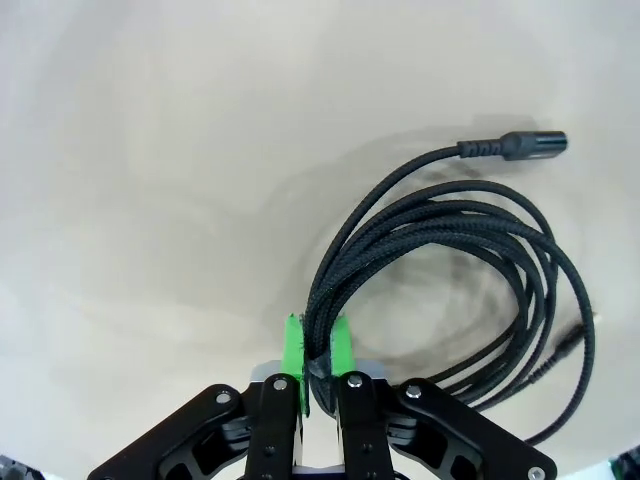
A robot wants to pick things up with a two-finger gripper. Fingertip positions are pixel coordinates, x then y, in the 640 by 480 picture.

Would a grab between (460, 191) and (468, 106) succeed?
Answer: Yes

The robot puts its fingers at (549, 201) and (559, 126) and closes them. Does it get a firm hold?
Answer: No

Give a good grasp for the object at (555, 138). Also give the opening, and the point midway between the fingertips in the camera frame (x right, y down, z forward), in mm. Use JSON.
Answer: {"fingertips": [[413, 128], [439, 186]], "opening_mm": 28, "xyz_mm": [47, -39, 149]}

